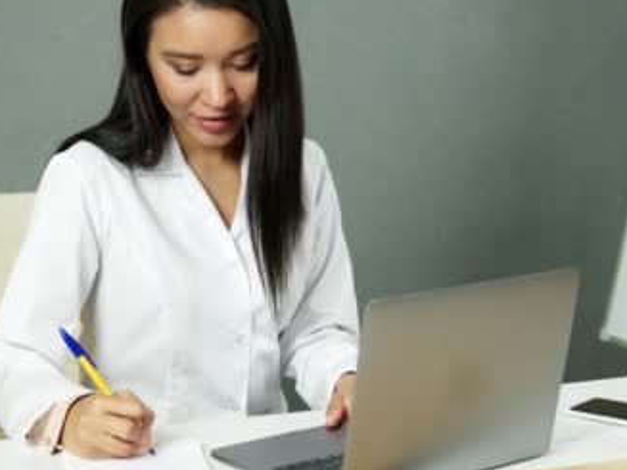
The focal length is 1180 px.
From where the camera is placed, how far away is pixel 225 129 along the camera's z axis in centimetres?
174

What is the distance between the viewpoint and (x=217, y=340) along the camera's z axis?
183 cm

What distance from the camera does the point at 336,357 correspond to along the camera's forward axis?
6.07 ft

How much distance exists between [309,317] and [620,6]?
2.49 metres

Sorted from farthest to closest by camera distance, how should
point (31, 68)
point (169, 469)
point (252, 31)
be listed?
point (31, 68) > point (252, 31) > point (169, 469)

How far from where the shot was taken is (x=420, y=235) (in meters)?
3.86

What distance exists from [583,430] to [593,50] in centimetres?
258

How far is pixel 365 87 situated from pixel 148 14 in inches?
78.0

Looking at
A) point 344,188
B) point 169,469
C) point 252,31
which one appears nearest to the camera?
point 169,469

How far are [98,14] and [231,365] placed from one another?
5.19ft

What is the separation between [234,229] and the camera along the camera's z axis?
1.86m

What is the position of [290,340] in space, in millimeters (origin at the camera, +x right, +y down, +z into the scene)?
(-39, 178, 1983)

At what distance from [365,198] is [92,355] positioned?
198 cm

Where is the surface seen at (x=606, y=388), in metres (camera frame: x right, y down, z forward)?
(0.47, 0.25, 1.93)

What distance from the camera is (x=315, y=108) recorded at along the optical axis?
358 centimetres

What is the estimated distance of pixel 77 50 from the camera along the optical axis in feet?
10.3

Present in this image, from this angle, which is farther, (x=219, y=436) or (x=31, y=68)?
(x=31, y=68)

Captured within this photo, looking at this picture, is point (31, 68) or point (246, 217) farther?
point (31, 68)

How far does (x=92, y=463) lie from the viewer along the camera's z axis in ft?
4.50

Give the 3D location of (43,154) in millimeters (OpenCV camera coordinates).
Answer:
(-730, -217, 3134)

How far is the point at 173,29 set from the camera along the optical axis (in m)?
1.67

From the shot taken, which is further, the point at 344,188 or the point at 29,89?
the point at 344,188

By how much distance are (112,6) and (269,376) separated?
158cm
